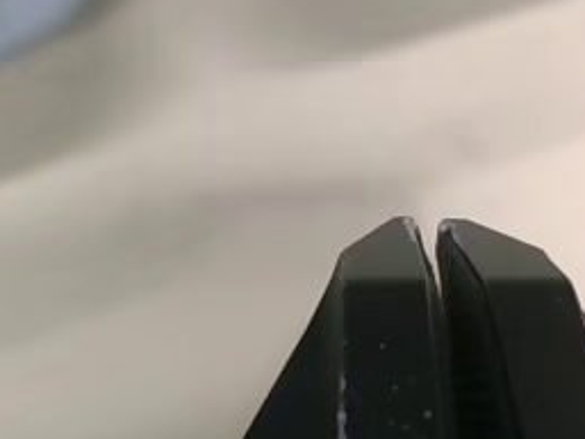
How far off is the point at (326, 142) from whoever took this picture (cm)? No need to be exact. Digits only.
11
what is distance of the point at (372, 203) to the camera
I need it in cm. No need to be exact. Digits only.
11
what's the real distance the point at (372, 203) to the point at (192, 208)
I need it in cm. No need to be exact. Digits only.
2
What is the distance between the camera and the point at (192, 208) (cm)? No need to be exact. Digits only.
10
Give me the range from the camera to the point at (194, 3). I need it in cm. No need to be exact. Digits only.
10
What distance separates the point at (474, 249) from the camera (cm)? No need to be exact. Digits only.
9
